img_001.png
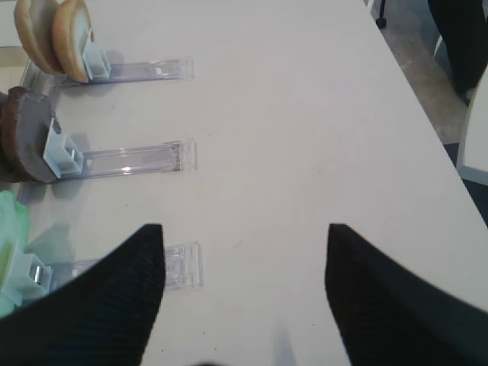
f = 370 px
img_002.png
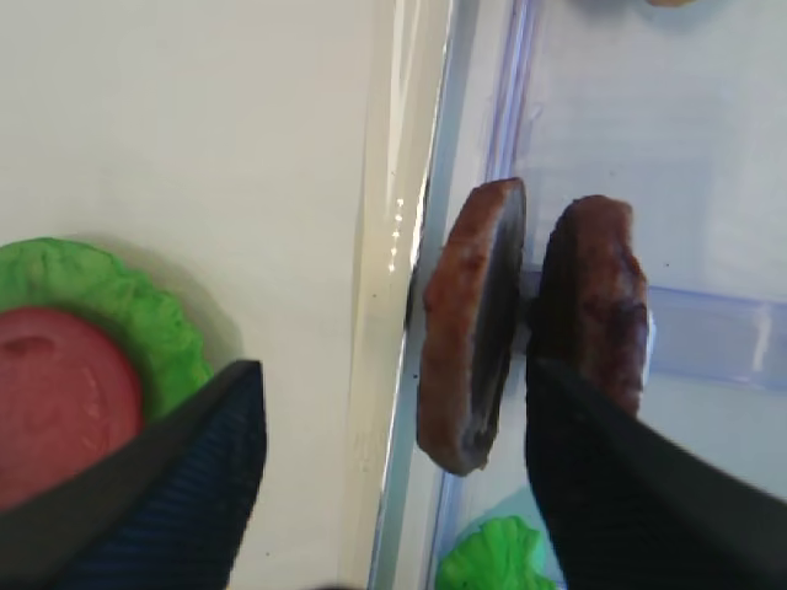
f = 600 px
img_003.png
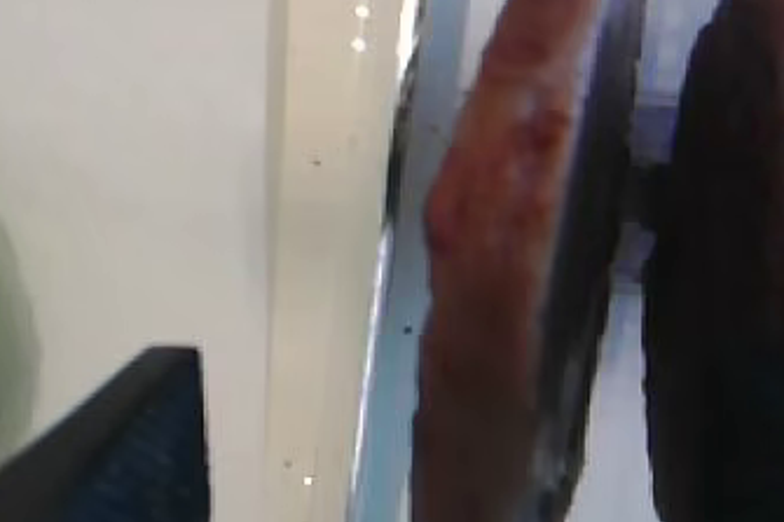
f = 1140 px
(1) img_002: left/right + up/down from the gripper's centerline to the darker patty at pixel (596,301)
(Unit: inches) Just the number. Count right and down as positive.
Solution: (+1.9, -0.4)
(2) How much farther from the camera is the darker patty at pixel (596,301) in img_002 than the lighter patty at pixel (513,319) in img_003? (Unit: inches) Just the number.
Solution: 1.1
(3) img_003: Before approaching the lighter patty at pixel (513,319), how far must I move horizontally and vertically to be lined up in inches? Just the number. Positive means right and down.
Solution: (+0.2, -0.6)
